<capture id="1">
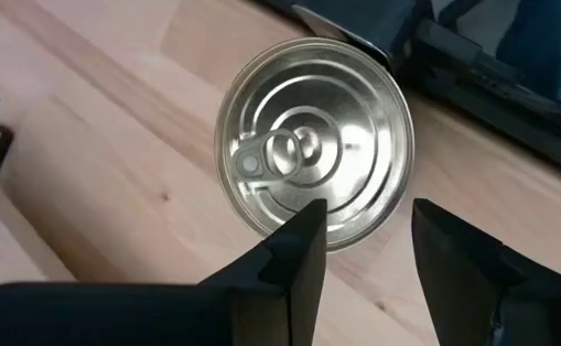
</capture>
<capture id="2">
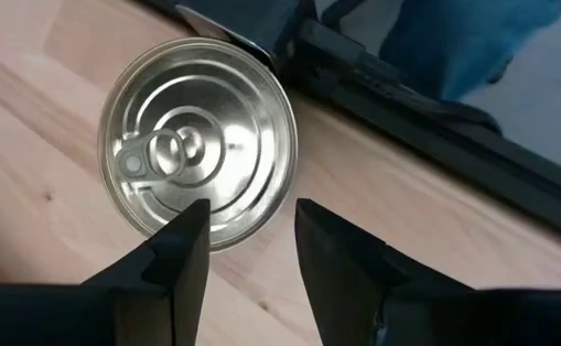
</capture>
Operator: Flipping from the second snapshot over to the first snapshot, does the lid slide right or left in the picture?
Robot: Right
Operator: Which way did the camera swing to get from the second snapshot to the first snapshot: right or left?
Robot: Left
